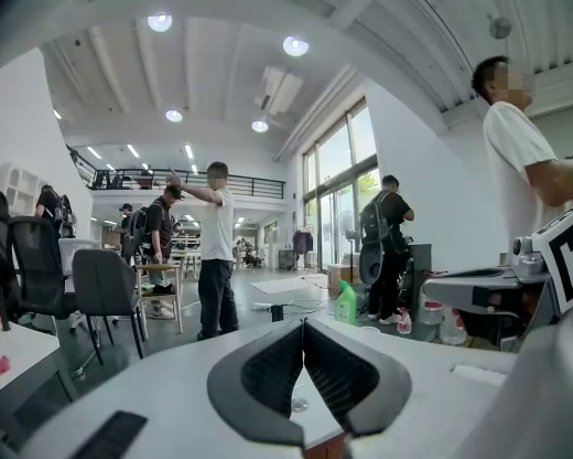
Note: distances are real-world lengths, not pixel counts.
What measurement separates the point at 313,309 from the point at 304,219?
397.6 cm

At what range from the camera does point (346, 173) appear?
3.832 m

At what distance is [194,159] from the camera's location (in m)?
5.584

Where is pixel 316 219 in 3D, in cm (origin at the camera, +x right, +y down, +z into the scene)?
(93.4, -32.9, 509.9)

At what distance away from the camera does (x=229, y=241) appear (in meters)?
1.395

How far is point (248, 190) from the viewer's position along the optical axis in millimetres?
6329

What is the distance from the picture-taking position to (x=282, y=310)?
0.535 metres

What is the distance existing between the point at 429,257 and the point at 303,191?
4829 millimetres

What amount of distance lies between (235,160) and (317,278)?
17.321ft

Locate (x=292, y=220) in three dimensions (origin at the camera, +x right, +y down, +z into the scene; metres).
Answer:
(0.221, -0.351, 6.201)

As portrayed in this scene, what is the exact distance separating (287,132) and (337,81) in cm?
328.3

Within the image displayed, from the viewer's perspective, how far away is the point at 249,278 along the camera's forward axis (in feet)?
14.124

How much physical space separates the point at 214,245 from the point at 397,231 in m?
1.718

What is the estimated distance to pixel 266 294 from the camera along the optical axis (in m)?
2.895

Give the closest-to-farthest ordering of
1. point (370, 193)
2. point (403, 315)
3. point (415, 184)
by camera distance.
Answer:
point (403, 315)
point (415, 184)
point (370, 193)

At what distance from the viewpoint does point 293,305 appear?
231.9cm

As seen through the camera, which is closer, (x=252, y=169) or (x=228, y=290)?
(x=228, y=290)

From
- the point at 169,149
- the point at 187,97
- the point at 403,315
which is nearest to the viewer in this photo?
the point at 403,315

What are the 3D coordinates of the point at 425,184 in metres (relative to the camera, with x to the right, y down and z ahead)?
(1.957, -0.657, 1.865)

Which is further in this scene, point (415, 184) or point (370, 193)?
point (370, 193)

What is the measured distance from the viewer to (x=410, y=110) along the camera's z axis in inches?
76.56

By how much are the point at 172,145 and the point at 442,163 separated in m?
7.537

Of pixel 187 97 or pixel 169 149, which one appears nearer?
pixel 187 97
